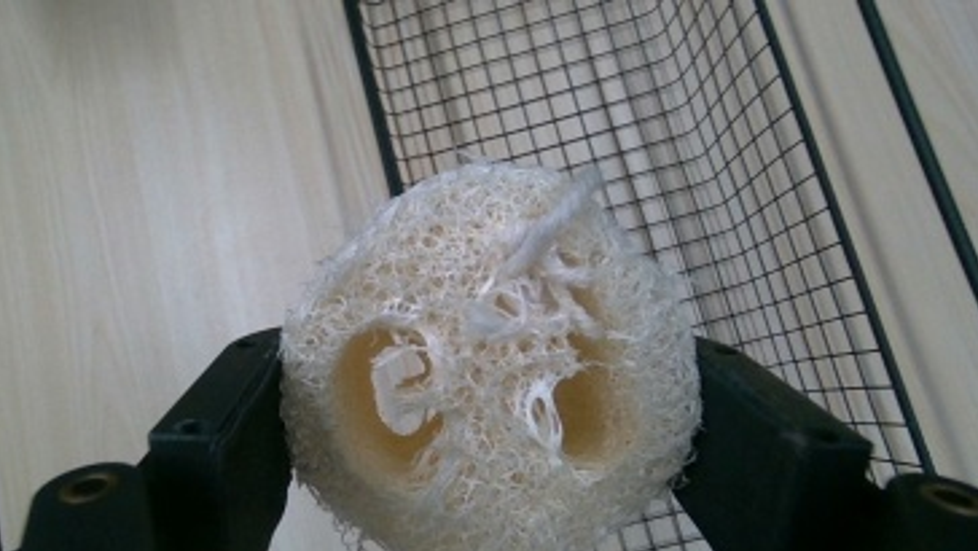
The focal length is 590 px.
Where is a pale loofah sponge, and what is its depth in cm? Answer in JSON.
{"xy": [493, 385], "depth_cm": 7.2}
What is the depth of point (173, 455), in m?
0.066
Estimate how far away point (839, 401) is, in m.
0.261
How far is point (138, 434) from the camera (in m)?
0.295
